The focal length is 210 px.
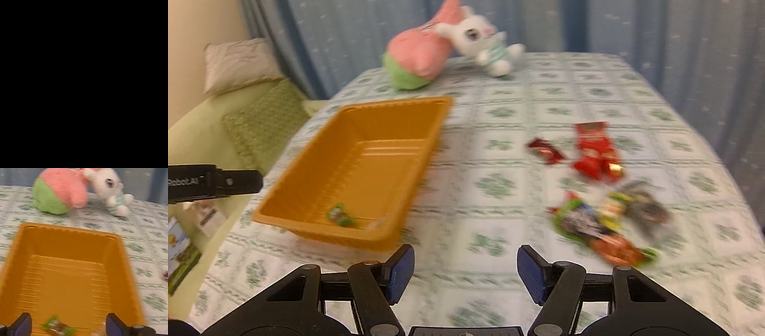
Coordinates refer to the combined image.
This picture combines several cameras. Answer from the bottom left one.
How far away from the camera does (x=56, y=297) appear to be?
35.6cm

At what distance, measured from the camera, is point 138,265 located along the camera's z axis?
0.47m

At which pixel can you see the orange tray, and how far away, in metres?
(64, 229), 0.419 metres

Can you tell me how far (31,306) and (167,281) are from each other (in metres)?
0.30

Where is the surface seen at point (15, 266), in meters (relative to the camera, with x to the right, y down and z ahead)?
(-0.112, 0.023, 0.327)

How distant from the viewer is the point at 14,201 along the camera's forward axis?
0.64m

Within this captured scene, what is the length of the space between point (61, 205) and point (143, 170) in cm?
41.9

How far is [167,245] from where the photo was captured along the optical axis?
1.853ft

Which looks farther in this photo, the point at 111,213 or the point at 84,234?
the point at 111,213

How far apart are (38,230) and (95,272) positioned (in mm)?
143

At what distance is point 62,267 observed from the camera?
42.1cm

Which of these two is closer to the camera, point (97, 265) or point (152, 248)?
point (97, 265)

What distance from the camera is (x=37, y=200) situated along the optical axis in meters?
0.58

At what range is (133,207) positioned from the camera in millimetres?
754

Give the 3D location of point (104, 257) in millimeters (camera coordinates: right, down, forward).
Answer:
(44, 11, 442)

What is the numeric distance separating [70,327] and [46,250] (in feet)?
0.62

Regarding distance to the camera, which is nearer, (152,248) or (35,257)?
(35,257)

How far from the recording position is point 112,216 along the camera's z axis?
65.0 cm
